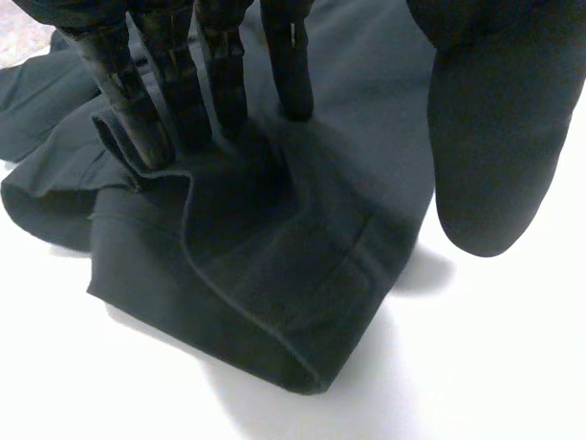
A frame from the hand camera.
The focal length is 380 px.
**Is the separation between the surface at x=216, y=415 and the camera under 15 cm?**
No

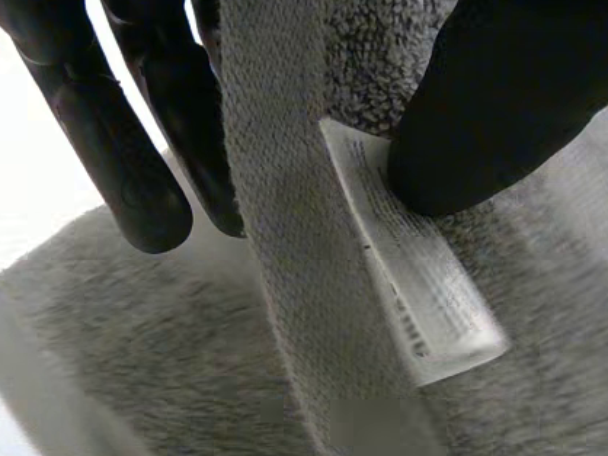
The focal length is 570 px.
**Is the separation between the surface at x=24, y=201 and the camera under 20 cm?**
No

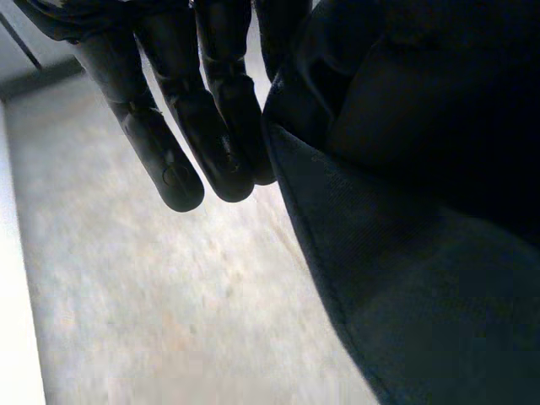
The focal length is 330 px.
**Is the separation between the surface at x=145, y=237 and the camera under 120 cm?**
Yes

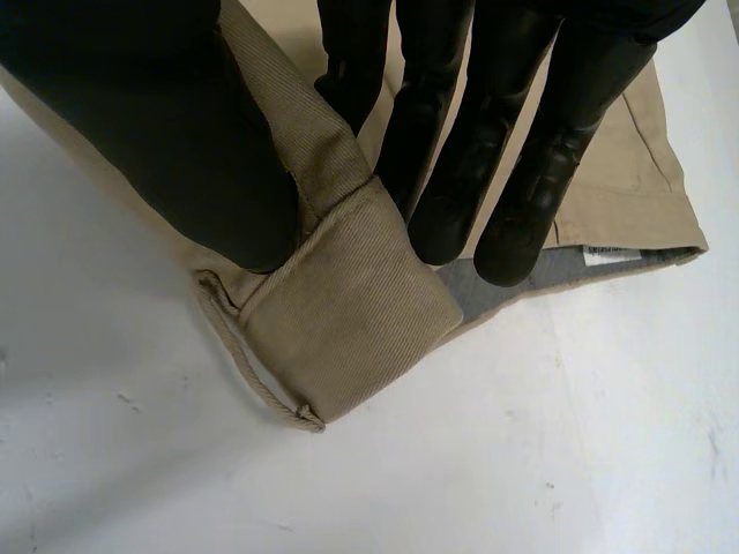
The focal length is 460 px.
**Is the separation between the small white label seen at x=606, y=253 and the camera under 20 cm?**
No

